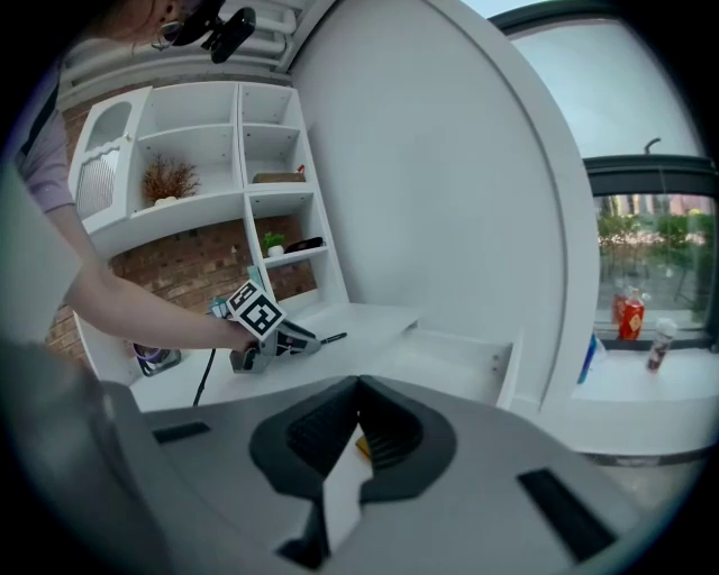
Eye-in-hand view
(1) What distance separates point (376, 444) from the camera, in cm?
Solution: Approximately 8.1 centimeters.
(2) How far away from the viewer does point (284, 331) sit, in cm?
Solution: Roughly 29.4 centimeters.
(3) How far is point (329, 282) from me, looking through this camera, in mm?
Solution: Estimated at 746 millimeters.
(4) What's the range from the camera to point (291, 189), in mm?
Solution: 567 millimeters or so.
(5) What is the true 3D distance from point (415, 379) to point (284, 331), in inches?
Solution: That's roughly 12.5 inches.
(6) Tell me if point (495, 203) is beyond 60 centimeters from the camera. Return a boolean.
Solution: False
